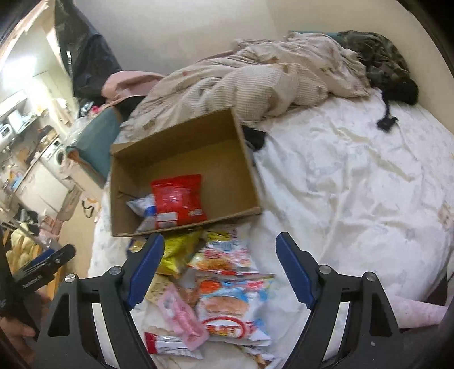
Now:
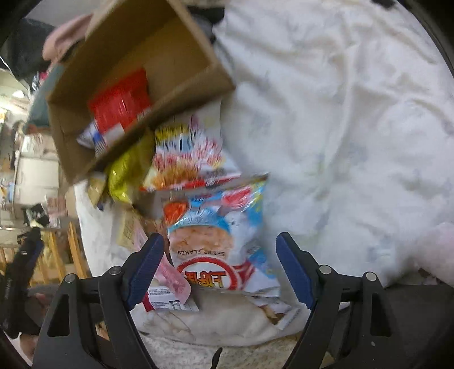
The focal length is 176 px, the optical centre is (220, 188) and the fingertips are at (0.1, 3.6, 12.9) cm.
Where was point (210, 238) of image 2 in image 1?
[233, 305]
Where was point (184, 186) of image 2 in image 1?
[221, 272]
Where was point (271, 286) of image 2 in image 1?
[266, 339]
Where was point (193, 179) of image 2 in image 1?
[228, 270]
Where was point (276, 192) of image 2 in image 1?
[277, 286]
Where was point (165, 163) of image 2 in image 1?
[211, 255]
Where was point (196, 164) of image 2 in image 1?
[233, 261]
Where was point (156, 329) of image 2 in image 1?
out of view
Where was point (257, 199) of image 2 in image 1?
[267, 287]
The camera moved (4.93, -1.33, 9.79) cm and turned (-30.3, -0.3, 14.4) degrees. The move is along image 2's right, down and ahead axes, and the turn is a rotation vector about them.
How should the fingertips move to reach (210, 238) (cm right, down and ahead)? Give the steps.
Same point in image 1: (233, 305)
Lens distortion: too large to triangulate
Depth by eye ≈ 14.0 cm
Right of the camera = (x − centre x) × depth / focal length = (210 − 220) × 14.0 / 176 = -0.8 cm
Down from the camera = (y − centre y) × depth / focal length = (238 − 188) × 14.0 / 176 = 4.0 cm
From the fingertips = (right, down, depth) − fingertips = (-0.8, 4.0, 14.0) − (0.1, 3.6, 12.9) = (-0.9, 0.4, 1.1) cm
If I closed now, would that point be between the fingertips? maybe
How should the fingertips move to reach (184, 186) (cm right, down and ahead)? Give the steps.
Same point in image 1: (221, 272)
Lens distortion: small
Without the rotation = (221, 272) rotated by (30.3, 0.3, -14.4) degrees = (230, 171)
Shift in x = 230 − 184 = 46 px
Pixels from centre = 230 − 220 = 10 px
Depth = (focal length × move right − pixels from centre × move ahead) / shift = (176 × 4.93 − 10 × 9.79) / 46 = (867.68 − 97.9) / 46 = 769.78 / 46 = 16.7 cm
Right of the camera = (x − centre x) × depth / focal length = (184 − 220) × 16.7 / 176 = -3.4 cm
Down from the camera = (y − centre y) × depth / focal length = (186 − 188) × 16.7 / 176 = -0.2 cm
From the fingertips = (right, down, depth) − fingertips = (-3.4, -0.2, 16.7) − (0.1, 3.6, 12.9) = (-3.5, -3.8, 3.8) cm
If I closed now, would that point be between the fingertips? no
